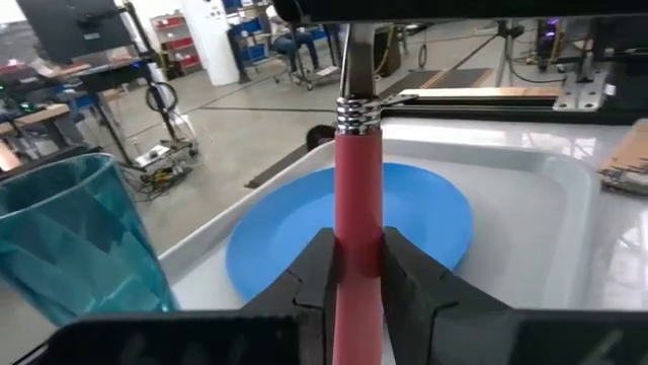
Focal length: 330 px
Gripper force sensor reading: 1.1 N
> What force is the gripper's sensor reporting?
The gripper's force sensor is reporting 1.1 N.
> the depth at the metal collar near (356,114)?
92 mm
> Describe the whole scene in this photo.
A black gripper holds a utensil by its red handle above a table with a light-coloured tray, a blue plate and a teal cup. Behind the table is a workshop-like room with a concrete floor, a monitor on a stand, shelves with bins and a seated person.
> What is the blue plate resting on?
The blue plate is resting on a light grey tray.
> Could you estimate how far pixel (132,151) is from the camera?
3256 mm
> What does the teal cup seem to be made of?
Translucent plastic
